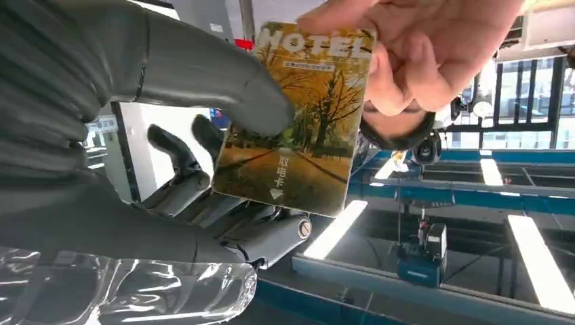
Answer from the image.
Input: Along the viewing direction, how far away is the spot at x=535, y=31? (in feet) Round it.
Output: 7
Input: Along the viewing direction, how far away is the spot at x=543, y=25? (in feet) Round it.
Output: 7
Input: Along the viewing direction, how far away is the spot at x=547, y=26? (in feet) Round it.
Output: 7
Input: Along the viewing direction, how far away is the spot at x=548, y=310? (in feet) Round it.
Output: 6
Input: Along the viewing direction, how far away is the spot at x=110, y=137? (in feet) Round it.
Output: 10
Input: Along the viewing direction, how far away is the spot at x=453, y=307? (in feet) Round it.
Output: 6
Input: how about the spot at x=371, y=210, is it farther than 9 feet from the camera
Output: Yep.
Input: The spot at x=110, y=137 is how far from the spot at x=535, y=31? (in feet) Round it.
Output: 13
